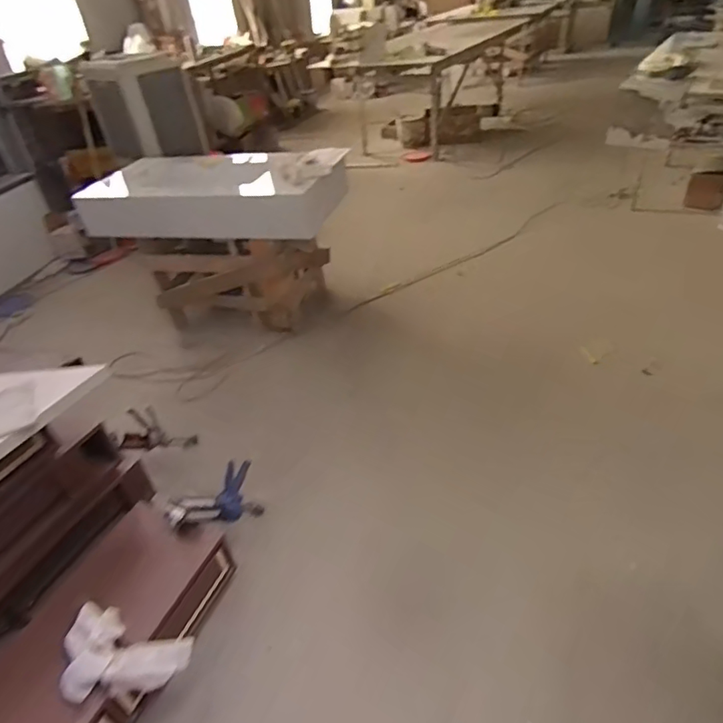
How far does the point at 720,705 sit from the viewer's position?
3.890ft

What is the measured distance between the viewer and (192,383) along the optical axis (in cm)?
231.3

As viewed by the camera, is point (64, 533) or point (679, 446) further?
point (679, 446)

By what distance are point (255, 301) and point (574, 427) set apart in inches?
60.35

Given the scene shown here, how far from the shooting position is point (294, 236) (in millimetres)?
2249

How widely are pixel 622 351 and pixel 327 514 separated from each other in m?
1.474

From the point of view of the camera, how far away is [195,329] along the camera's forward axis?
8.325ft

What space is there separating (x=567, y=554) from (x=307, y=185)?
1.597 m

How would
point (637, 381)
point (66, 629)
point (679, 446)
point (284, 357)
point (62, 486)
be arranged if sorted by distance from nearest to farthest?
point (66, 629), point (62, 486), point (679, 446), point (637, 381), point (284, 357)

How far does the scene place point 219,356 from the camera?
2.537 metres

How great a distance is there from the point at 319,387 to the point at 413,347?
18.15 inches

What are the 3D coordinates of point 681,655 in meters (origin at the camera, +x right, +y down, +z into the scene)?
(0.773, 0.710, 1.258)

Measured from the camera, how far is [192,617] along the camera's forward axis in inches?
55.47

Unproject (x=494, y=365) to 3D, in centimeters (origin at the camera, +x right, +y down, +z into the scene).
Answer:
(56.9, 1.9, 222.7)

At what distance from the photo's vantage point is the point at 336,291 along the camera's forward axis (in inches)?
110.88

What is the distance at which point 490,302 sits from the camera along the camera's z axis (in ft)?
8.029

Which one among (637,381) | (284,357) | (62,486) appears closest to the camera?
(62,486)

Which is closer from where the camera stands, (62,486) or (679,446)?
(62,486)

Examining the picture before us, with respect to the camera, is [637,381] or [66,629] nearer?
[66,629]

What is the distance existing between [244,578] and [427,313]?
1.372 m

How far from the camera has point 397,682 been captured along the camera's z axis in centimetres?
130.2

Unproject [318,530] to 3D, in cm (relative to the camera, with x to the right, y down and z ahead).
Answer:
(-14.1, 55.1, 170.2)

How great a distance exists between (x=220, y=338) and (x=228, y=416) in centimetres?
52.4
